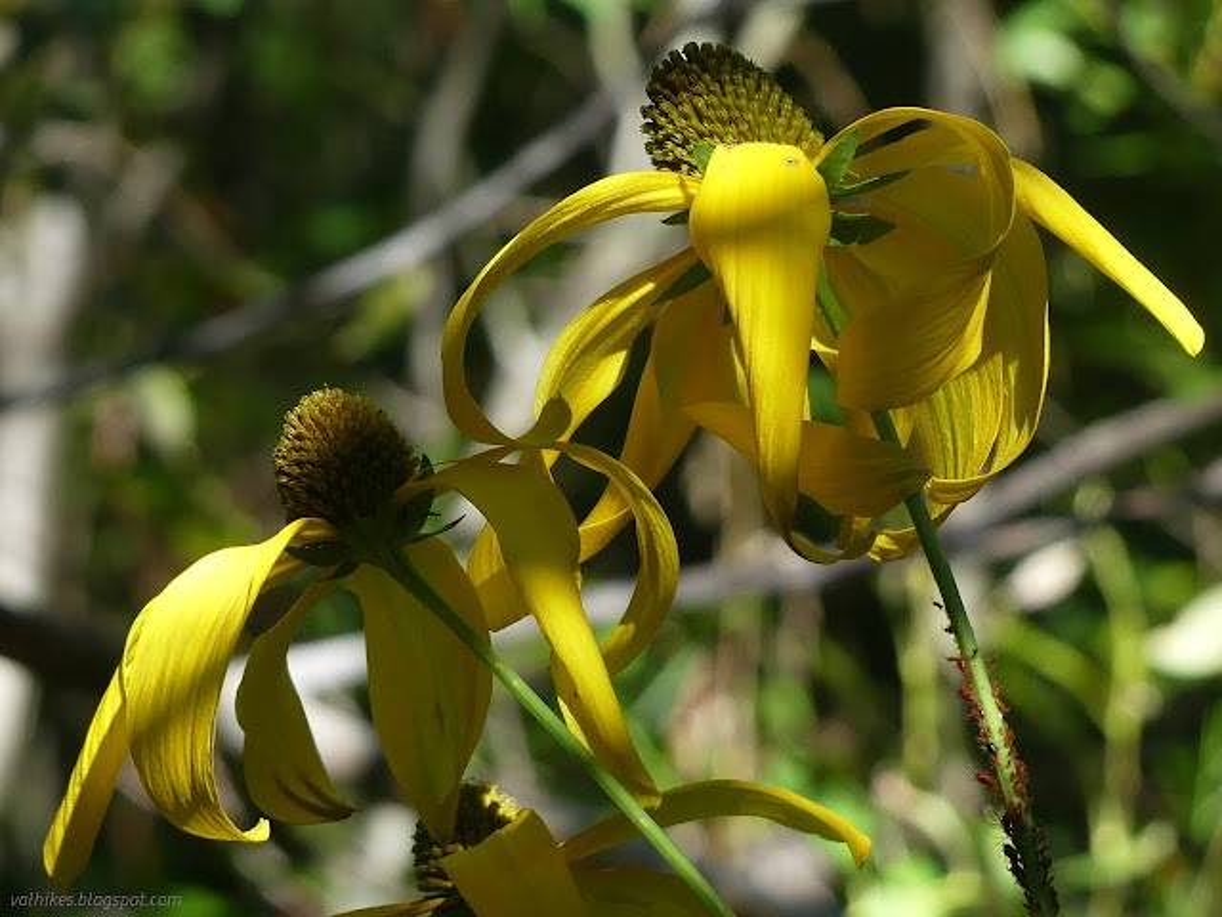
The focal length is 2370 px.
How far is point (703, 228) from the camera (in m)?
0.247
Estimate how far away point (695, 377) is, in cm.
27.2
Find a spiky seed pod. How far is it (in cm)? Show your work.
Location: (718, 107)
Endpoints: (644, 106), (804, 113)
Size in the image = sqrt((804 - 644)**2 + (113 - 106)**2) = 160 px
Physical size ~ 2.0 cm
Depth = focal length * physical size / size in the image = 2370 * 2.0 / 160 = 29.6 cm
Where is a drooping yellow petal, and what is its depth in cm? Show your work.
Location: (766, 289)
Endpoints: (755, 144), (789, 530)
Size in the image = sqrt((789 - 755)**2 + (530 - 144)**2) = 387 px
Physical size ~ 3.9 cm
Depth = focal length * physical size / size in the image = 2370 * 3.9 / 387 = 23.9 cm
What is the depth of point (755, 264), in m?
0.241
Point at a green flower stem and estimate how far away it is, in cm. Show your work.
Location: (988, 713)
Endpoints: (884, 411), (1053, 916)
Size in the image = sqrt((1053 - 884)**2 + (916 - 411)**2) = 533 px
Physical size ~ 5.4 cm
Depth = focal length * physical size / size in the image = 2370 * 5.4 / 533 = 24.0 cm
